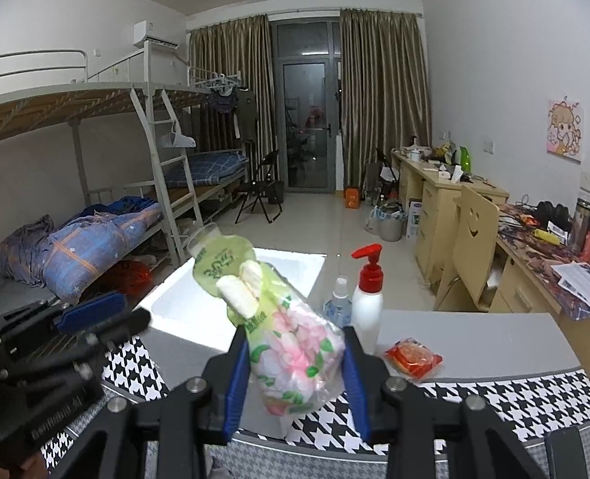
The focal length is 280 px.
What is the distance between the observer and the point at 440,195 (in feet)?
5.03

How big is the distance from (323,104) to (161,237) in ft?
8.97

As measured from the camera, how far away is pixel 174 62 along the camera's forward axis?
9.844 feet

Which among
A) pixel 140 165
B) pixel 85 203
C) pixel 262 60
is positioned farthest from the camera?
pixel 262 60

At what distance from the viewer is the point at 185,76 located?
10.954ft

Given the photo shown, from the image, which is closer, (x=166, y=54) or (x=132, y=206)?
(x=132, y=206)

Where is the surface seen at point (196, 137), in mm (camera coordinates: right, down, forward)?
(-1462, -1551, 3748)

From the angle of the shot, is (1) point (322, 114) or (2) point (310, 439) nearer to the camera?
(2) point (310, 439)

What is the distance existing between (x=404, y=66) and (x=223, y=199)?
2947mm

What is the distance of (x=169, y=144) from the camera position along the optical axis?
1850 millimetres

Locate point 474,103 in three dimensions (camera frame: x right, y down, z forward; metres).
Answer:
(1.563, -1.242, 1.821)

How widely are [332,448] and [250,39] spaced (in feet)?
13.67

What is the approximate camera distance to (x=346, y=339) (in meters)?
0.10

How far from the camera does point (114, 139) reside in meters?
2.29

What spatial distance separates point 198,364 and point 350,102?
365.7 centimetres

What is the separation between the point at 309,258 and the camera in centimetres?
34.3

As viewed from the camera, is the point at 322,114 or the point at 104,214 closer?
the point at 104,214

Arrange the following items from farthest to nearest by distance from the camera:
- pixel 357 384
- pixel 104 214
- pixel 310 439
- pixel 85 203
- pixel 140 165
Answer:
1. pixel 140 165
2. pixel 85 203
3. pixel 104 214
4. pixel 310 439
5. pixel 357 384

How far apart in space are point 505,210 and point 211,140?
374.2 centimetres

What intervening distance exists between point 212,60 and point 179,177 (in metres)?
1.92

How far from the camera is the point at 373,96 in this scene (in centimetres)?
313.8

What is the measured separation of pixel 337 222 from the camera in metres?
2.94

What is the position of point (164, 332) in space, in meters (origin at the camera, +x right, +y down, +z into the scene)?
(-0.123, 0.085, 0.226)
